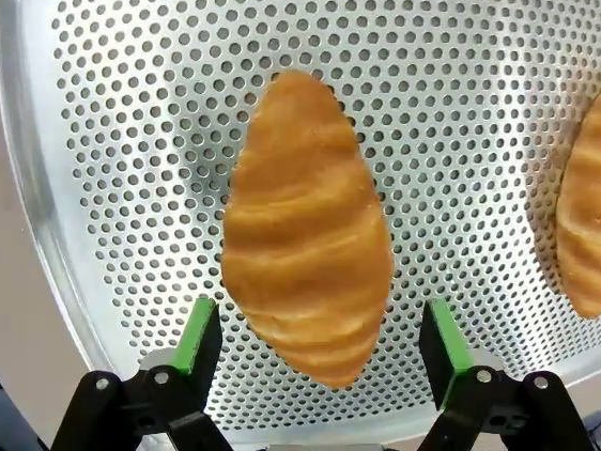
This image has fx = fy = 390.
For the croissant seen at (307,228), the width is 63 millimetres.
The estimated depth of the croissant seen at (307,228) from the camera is 131 millimetres.
